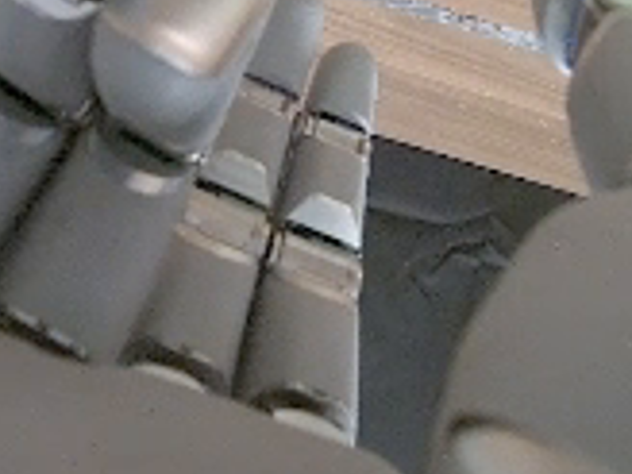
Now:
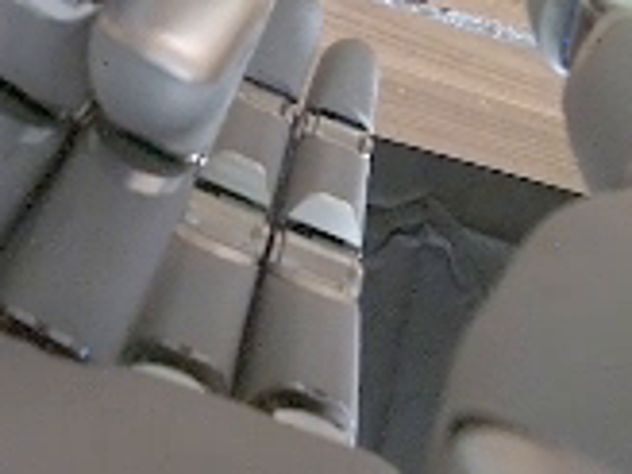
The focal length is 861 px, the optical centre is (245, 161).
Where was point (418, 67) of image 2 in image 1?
[478, 85]
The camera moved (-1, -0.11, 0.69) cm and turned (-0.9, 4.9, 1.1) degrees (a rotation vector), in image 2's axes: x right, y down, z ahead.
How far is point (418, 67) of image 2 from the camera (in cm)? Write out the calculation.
Same point in image 1: (478, 85)
Lens distortion: small, but non-square pixels can throw off triangulation
Estimated depth ≈ 48.1 cm
